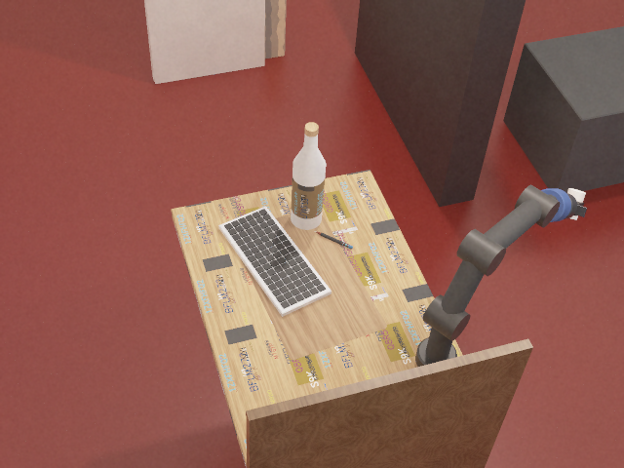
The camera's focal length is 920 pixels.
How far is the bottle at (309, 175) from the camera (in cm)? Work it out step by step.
Physical size ≈ 7.1 cm
Endpoints: (293, 175), (324, 176)
Size in the image = √((324 − 293)² + (176 − 175)²) = 31 px
Distance from the camera = focal length × physical size ÷ size in the image = 920 × 7.1 ÷ 31 = 210.7 cm
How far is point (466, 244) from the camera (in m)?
1.778
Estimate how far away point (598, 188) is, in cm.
334.8
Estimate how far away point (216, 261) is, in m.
2.138
